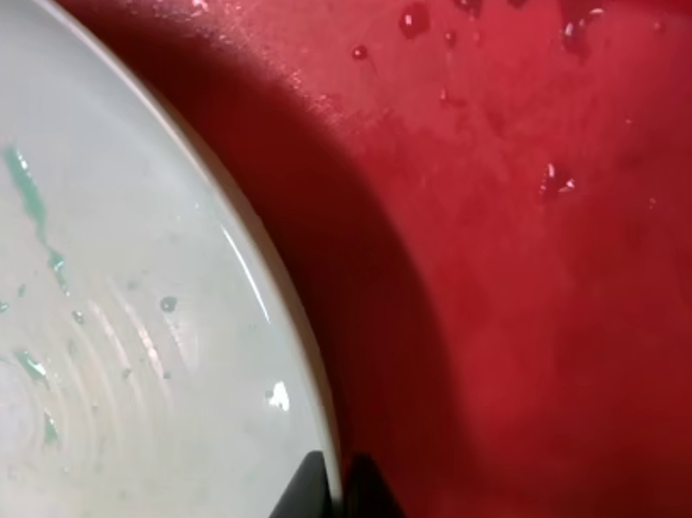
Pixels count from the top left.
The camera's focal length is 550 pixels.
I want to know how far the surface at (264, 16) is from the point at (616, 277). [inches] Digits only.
3
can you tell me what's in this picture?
a pale, round dish with some green liquid on it sits on a wet red surface, with the dark tips of a gripper at the bottom edge.
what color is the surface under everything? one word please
red
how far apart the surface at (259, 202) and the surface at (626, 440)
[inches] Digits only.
3
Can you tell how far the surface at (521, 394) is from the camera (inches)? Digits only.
4
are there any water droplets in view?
yes, there are several droplets
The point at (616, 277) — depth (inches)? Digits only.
3
